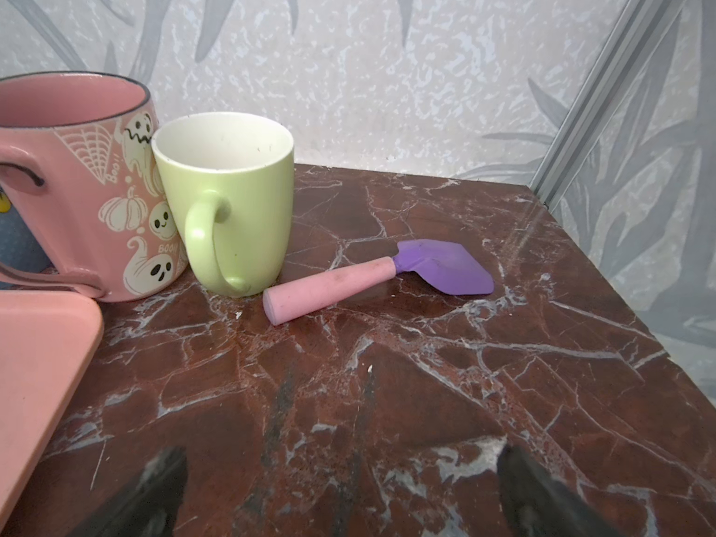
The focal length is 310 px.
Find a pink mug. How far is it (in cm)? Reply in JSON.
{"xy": [60, 130], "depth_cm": 14.6}
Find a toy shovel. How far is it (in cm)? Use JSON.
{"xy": [444, 264], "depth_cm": 25.6}
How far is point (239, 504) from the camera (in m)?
0.154
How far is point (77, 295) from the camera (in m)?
0.210
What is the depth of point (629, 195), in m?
0.349
